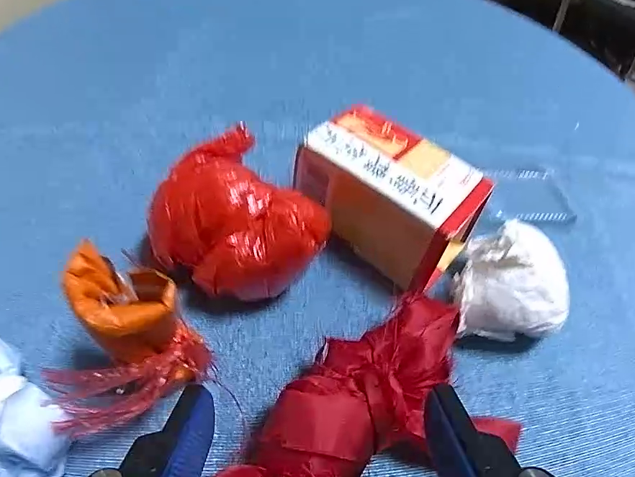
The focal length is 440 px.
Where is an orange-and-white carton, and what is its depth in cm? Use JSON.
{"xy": [389, 190], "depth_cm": 17.7}
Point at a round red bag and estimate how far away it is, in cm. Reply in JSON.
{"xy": [231, 226], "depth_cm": 16.7}
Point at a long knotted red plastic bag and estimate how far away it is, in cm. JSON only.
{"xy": [339, 428], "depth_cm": 13.3}
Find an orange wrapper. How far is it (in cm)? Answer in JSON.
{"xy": [123, 302], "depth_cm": 12.1}
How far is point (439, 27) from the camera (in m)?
0.39
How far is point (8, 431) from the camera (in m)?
0.12
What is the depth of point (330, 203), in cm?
20.3
